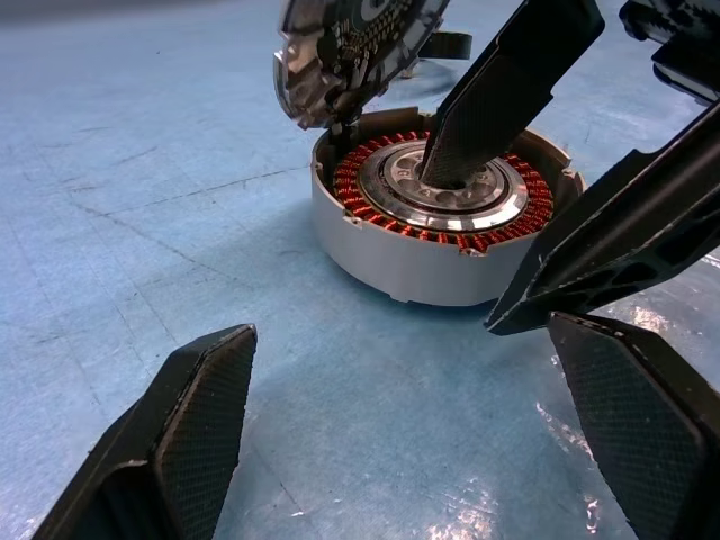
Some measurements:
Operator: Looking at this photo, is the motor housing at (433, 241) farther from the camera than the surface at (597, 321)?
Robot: Yes
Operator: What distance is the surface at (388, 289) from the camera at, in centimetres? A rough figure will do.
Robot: 14 centimetres
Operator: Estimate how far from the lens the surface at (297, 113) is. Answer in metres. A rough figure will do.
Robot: 0.13 metres
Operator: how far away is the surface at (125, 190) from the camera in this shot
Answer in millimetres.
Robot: 184 millimetres
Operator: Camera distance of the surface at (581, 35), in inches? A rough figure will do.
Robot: 5 inches
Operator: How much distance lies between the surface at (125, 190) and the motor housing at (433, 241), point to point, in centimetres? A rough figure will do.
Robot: 13 centimetres
